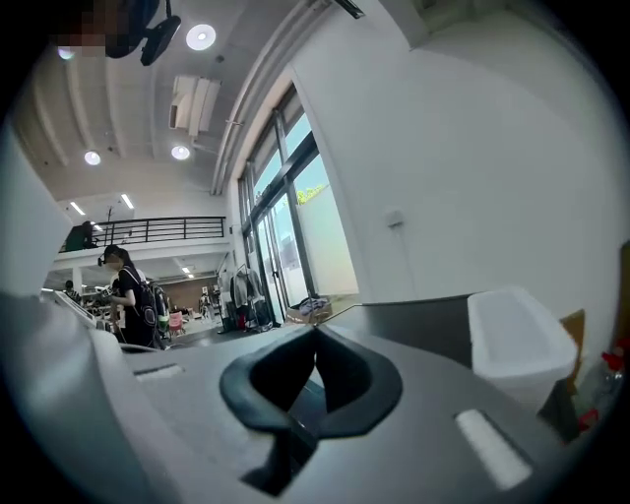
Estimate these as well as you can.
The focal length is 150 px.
Tell me how far into the scene the point at (282,211) sits, measured from the camera. (Unit: m) No need to be exact. Just the number. 2.4
Tell me how far into the scene the point at (266,152) sits, measured from the camera. (Unit: m) No need to be exact. Just the number. 2.9
Tell me how far into the scene the point at (297,115) sits, measured from the camera. (Unit: m) No need to be exact. Just the number. 2.0
Tell me how far into the scene the point at (239,241) sits, measured from the camera. (Unit: m) No need to be exact. Just the number. 3.9
Tell me how far into the scene the point at (256,320) sits, measured from the camera. (Unit: m) No need to be exact. Just the number. 2.8
Tell me how far into the scene the point at (244,164) sits, measured from the camera. (Unit: m) No need to be exact. Just the number. 3.8
Camera distance of the point at (223,215)? (Unit: m) No need to be exact. Just the number. 4.7
